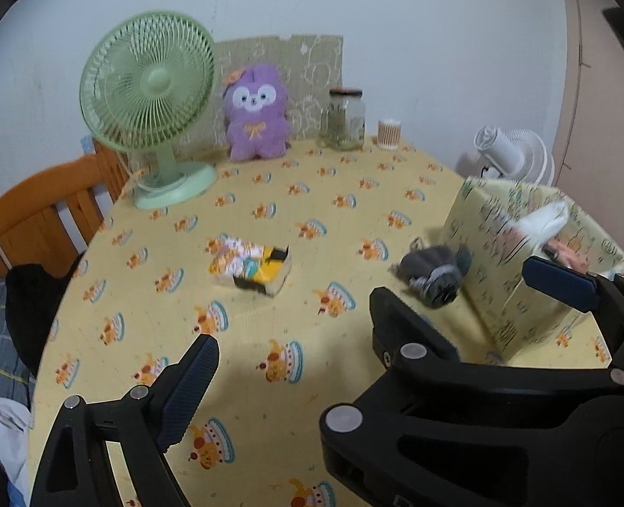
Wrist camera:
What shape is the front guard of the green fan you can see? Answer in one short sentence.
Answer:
The front guard of the green fan is round.
Hey, which is nearer the camera, the basket @ (493, 256) or point (197, 212)? Answer in a sentence.
Answer:
The basket @ (493, 256) is closer to the camera.
Report the point-to-point distance between the basket @ (493, 256) and point (148, 256). (Unit: centimeters) Answer in a sentence.
Answer:
I'd say 38.4 centimetres.
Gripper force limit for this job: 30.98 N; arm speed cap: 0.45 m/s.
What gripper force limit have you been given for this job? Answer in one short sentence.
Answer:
The gripper force limit is 30.98 N.
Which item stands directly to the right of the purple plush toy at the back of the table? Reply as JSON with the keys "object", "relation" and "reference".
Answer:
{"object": "glass jar", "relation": "next to", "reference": "purple plush toy"}
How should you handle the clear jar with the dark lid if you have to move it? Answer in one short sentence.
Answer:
Grip it gently but securely around its body and keep it upright, as it looks like glass and could break.
Please tell me the depth of point (141, 373) as seen from the camera. (Unit: centimeters) Tell me briefly.
Answer:
About 18.1 centimetres.
